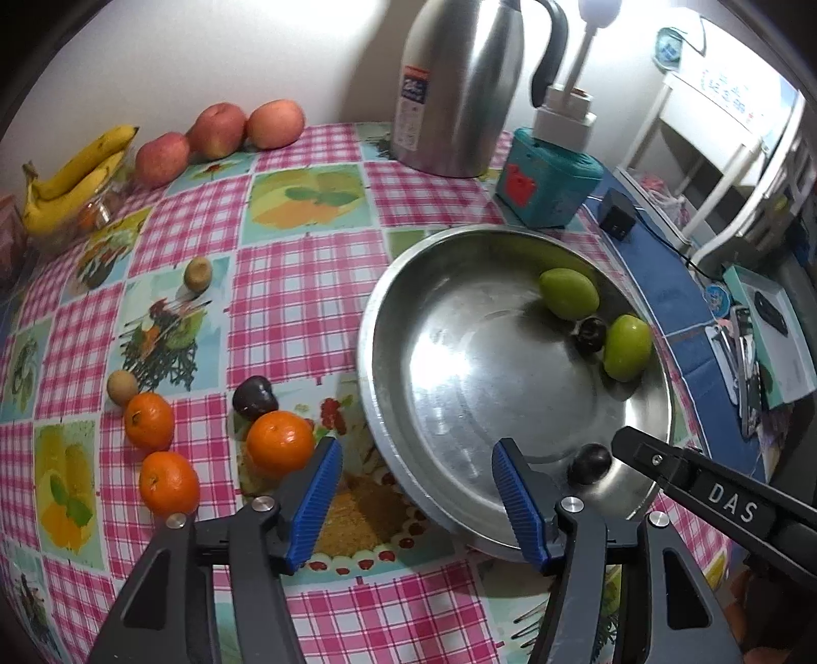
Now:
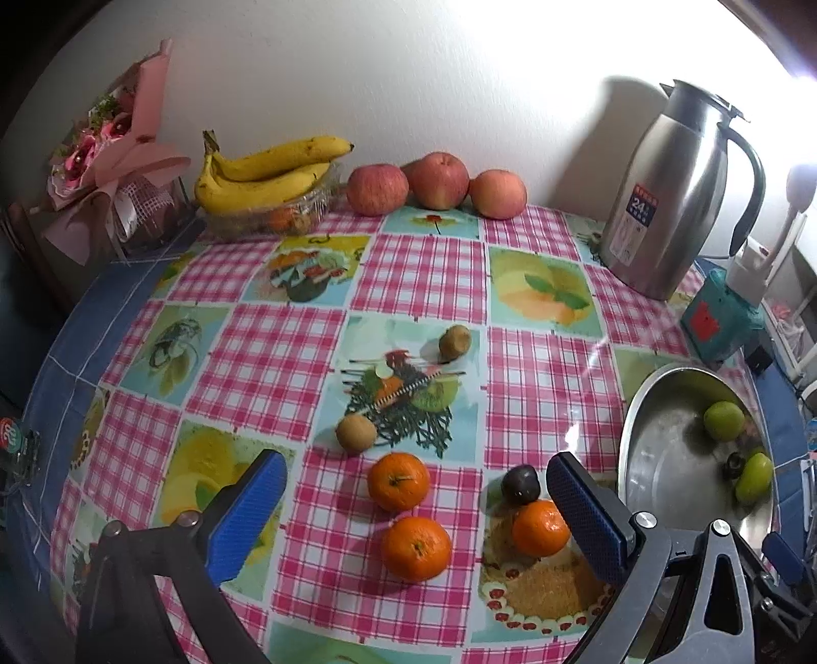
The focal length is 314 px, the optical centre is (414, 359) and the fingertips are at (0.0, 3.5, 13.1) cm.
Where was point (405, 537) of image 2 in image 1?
[146, 473]
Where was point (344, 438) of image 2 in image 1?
[114, 395]
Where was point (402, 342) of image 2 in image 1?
[163, 292]
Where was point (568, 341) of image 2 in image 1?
[325, 239]
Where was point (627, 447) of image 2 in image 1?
[373, 327]
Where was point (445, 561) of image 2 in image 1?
[192, 494]
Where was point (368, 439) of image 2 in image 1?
[127, 389]
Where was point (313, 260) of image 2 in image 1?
[107, 246]
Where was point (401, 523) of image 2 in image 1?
[145, 461]
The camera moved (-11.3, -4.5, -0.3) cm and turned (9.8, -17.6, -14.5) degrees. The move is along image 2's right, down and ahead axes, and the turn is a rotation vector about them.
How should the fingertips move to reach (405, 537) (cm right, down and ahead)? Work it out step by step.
In image 1: (146, 473)
Lens distortion: too large to triangulate
Estimated depth: about 14.7 cm
Right of the camera: about -0.4 cm
Down from the camera: about 9.3 cm
From the fingertips = (right, down, depth) - fingertips = (-0.4, 9.3, 14.7) - (0.0, 3.5, 13.1) = (-0.4, 5.8, 1.6) cm
Between the fingers? no
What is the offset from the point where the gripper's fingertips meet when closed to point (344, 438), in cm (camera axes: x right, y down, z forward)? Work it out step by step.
In image 1: (114, 395)
Lens distortion: too large to triangulate
Estimated depth: about 19.2 cm
Right of the camera: about -4.4 cm
Down from the camera: about 5.0 cm
From the fingertips = (right, down, depth) - fingertips = (-4.4, 5.0, 19.2) - (0.0, 3.5, 13.1) = (-4.4, 1.5, 6.1) cm
Between the fingers? no
